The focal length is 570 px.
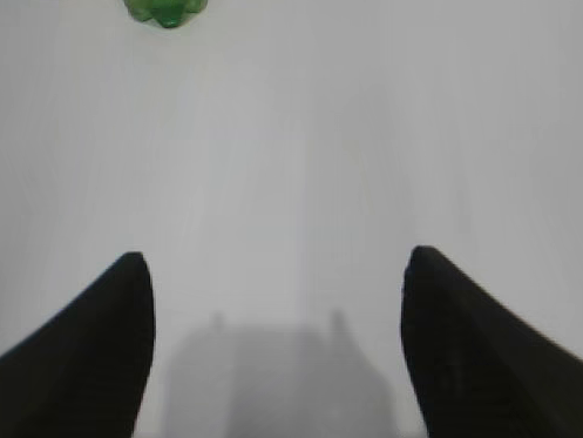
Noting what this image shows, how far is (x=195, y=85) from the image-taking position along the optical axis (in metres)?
0.369

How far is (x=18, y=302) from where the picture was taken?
291mm

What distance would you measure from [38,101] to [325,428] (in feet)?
0.853

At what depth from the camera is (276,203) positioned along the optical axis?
1.049 ft

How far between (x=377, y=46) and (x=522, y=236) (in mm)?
161

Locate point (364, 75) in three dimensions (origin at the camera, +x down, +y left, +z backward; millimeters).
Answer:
(-94, -48, -371)

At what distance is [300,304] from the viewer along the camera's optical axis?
28.9 cm

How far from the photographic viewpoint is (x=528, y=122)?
0.349m

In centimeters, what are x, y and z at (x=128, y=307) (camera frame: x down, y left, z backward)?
(1.6, 2.9, -10.4)

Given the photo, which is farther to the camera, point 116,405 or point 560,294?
point 560,294

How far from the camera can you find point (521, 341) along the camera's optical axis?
0.085 m

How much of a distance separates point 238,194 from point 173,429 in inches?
4.90

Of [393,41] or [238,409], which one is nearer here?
[238,409]

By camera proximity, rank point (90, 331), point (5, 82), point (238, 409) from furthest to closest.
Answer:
point (5, 82)
point (238, 409)
point (90, 331)

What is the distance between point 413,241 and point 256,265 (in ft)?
0.275

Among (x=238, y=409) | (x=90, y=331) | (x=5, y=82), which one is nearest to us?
(x=90, y=331)

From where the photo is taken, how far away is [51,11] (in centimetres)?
40.7

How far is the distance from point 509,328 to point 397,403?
0.190m

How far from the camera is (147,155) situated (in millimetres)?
338

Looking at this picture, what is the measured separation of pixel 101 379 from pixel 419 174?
0.264m

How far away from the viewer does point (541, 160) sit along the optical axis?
0.334m

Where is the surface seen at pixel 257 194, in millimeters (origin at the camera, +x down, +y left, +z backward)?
(-14, 19, -323)

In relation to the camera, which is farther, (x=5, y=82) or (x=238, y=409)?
(x=5, y=82)
